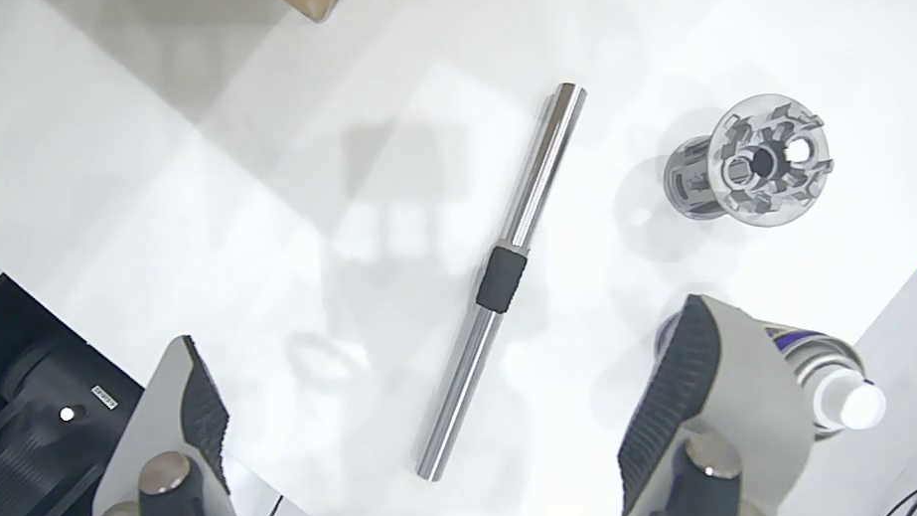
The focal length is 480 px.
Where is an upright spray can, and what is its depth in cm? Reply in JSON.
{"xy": [829, 384], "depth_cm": 16.8}
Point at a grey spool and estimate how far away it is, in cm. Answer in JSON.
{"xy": [744, 169], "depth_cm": 21.0}
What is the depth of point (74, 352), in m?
0.652
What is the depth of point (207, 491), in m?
0.081
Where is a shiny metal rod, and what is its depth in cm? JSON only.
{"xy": [503, 274], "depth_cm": 25.0}
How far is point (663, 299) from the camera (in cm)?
27.1
